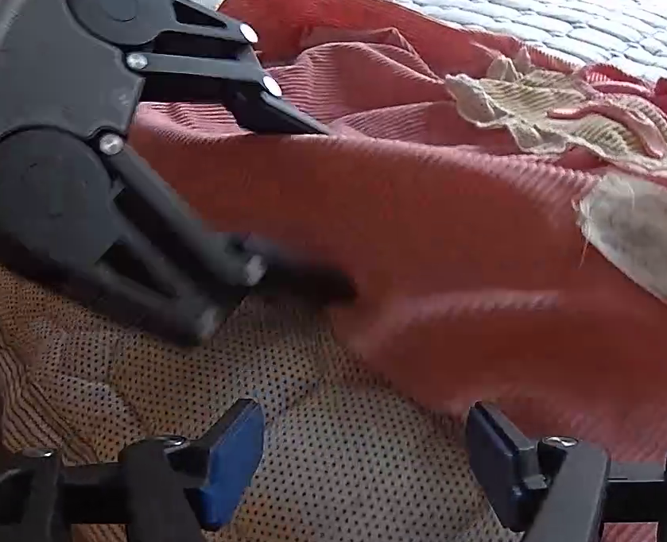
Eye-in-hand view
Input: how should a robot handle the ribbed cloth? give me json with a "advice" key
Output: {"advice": "pinch a fold gently and lift slowly, keeping clear of the frayed trim so it doesn't snag"}
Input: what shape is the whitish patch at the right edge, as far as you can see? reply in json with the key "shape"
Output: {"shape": "rounded, cut off by the edge of the photo"}
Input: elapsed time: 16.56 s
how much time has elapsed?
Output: 16.56 s
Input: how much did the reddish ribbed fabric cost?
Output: i can't tell its price from a photo.
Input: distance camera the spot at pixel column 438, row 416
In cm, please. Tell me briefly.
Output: About 18.9 centimeters.
